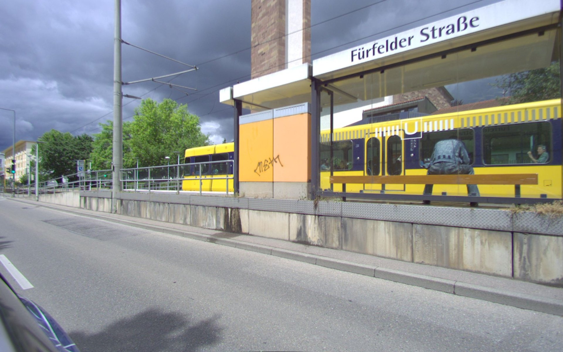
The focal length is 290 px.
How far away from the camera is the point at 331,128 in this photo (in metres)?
6.24

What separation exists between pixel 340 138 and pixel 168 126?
37171mm

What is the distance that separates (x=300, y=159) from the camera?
5878 millimetres

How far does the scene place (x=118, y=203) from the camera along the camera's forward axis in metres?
11.4

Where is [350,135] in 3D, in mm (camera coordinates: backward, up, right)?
(-5298, 686, 1324)

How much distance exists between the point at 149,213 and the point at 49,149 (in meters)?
66.1

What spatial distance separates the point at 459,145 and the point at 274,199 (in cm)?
348

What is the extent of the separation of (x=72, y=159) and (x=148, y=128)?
1420 inches

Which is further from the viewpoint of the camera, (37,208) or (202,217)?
(37,208)

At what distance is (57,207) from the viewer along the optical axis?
15868mm

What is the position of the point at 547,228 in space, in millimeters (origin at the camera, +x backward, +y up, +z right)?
(-3462, -610, 3198)

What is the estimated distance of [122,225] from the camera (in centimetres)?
961

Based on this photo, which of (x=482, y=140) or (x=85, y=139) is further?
(x=85, y=139)

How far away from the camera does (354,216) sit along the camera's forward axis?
500cm

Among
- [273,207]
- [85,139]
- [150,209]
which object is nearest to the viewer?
[273,207]

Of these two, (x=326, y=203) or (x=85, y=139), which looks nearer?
(x=326, y=203)

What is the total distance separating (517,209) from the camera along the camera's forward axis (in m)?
3.64

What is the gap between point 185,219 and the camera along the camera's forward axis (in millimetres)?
8357

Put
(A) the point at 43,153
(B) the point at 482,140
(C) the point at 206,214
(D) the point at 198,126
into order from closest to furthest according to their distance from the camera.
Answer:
(C) the point at 206,214 < (B) the point at 482,140 < (D) the point at 198,126 < (A) the point at 43,153

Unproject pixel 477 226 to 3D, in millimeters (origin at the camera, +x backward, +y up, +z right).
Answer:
(-3924, -664, 2690)

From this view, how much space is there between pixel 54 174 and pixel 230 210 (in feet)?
235

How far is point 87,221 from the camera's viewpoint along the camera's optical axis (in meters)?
10.8

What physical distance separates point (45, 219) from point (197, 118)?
30.7 meters
